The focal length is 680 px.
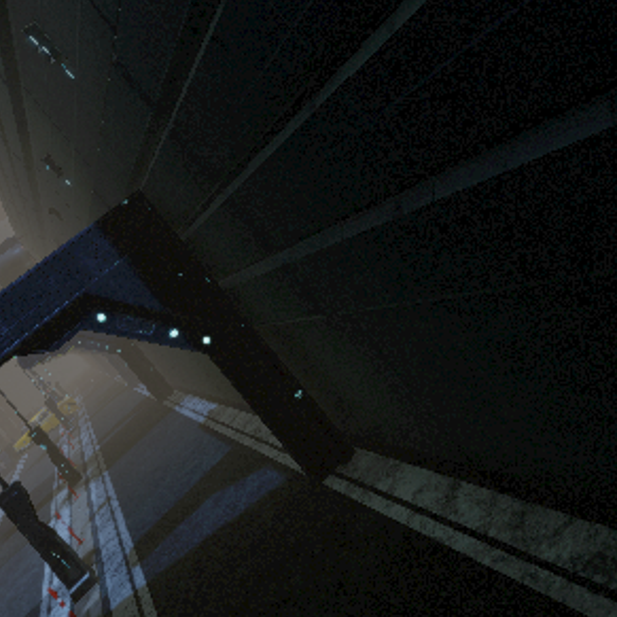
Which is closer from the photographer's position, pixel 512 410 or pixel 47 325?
pixel 512 410

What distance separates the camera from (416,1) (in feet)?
10.1

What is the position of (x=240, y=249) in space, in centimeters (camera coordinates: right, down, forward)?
(-80, -74, 793)

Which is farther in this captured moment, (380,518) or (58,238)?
(58,238)

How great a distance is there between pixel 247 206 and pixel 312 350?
124 inches

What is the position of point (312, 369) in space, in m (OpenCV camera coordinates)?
(0.04, 0.80, 10.11)

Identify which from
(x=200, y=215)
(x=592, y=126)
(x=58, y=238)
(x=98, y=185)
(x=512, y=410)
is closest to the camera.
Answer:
(x=592, y=126)

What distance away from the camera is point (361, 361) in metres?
8.16

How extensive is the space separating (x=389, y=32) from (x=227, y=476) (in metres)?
11.6

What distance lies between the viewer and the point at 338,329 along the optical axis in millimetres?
8003

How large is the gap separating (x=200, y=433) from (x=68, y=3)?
13024 millimetres

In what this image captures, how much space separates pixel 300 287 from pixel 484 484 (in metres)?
2.75

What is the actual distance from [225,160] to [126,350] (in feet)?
71.5

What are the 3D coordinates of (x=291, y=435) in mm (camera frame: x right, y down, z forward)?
(-266, 1731, 10324)

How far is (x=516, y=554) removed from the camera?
250 inches

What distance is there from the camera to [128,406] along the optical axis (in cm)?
3403

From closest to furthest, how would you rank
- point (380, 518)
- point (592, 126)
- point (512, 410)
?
point (592, 126) < point (512, 410) < point (380, 518)

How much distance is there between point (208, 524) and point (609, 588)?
8.15 metres

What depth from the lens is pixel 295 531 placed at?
978 cm

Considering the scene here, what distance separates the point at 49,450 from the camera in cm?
2509

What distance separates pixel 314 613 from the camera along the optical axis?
7.88 meters

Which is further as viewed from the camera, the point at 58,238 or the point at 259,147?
the point at 58,238

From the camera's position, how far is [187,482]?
15487 mm
